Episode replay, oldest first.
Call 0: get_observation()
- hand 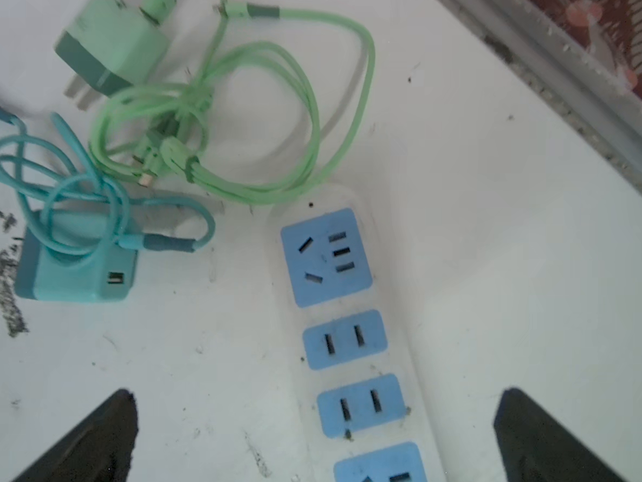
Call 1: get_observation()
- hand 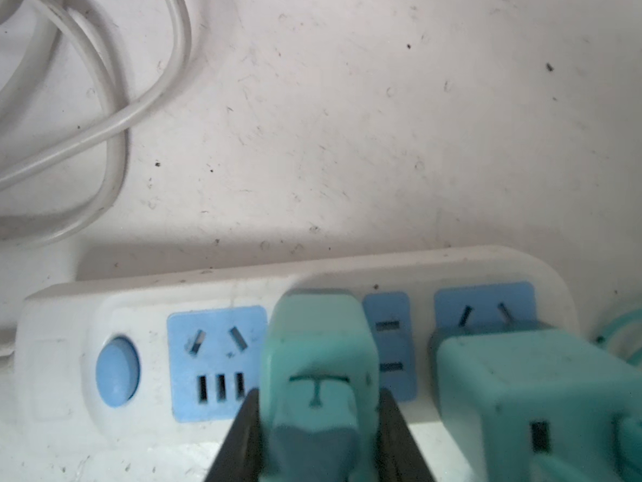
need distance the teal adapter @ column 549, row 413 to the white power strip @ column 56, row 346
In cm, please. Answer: 14.5
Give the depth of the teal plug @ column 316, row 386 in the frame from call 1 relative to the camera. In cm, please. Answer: 7.6
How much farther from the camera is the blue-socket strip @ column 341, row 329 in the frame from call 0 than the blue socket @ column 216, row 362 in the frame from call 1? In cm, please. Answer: 3.4
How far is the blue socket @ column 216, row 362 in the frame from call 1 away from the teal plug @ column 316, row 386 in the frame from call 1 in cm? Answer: 5.8
